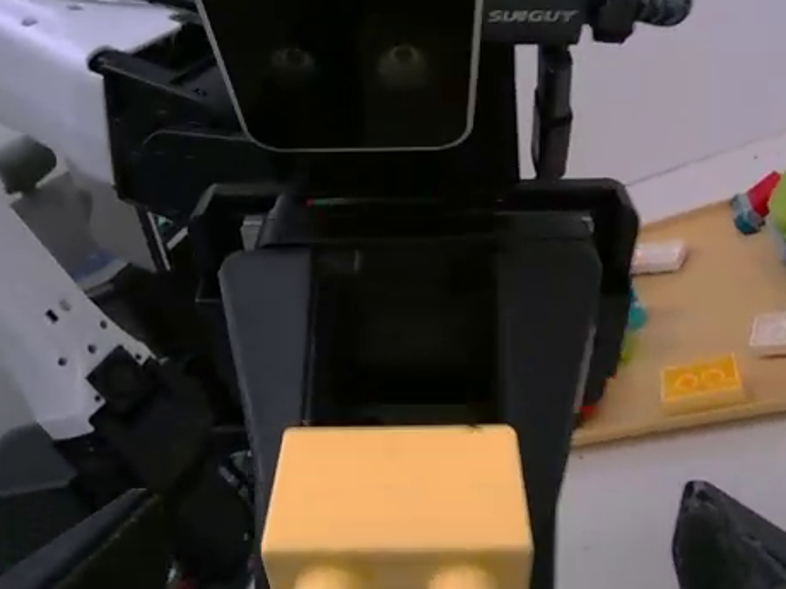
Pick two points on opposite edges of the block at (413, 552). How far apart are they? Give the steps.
Actual size ≈ 3.2 cm
Opposite edges: (262, 552), (532, 552)
Size in pixels = 532 - 262 = 270 px
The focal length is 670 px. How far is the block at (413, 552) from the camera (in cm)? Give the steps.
Depth = focal length × actual size / size in pixels = 670 × 3.2 / 270 = 7.9 cm
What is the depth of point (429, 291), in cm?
14.0
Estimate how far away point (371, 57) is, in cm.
11.0
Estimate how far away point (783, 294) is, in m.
0.485
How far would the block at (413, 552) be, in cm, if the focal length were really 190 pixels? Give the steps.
Depth = focal length × actual size / size in pixels = 190 × 3.2 / 270 = 2.3 cm
